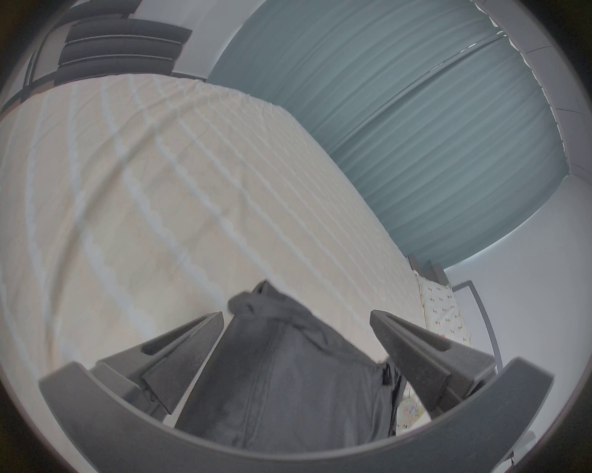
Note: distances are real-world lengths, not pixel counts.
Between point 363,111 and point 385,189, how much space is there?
66.4 cm

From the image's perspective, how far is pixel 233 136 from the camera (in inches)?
13.44

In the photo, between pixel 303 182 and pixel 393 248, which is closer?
pixel 303 182

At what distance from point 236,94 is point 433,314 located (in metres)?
1.653

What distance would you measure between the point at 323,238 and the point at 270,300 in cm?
22.3

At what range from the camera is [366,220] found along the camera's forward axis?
76.7cm

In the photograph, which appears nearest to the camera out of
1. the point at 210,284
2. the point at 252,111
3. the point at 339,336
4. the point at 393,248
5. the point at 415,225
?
the point at 210,284

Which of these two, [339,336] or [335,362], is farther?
[339,336]

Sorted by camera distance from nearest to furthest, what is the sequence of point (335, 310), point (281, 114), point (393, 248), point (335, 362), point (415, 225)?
point (335, 362) < point (335, 310) < point (281, 114) < point (393, 248) < point (415, 225)

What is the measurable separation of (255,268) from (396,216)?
58.36 inches

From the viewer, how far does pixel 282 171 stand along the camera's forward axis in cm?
41.2

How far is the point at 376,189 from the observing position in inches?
49.97

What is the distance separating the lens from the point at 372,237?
2.305ft

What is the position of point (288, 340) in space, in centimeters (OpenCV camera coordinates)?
(-0.9, 13.8, 19.0)

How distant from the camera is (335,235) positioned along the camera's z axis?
43.7cm

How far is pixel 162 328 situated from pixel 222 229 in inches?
5.50

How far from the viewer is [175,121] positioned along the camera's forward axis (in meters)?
0.230

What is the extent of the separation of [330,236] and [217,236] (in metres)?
0.291

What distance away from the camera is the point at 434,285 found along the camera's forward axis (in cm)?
103.2

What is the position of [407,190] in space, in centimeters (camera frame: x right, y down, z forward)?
(95.4, -39.3, 116.3)

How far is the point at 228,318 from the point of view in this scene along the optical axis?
15.8 centimetres

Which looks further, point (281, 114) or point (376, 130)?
point (376, 130)

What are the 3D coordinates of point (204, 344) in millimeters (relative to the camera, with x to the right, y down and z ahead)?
(-48, 58, 68)
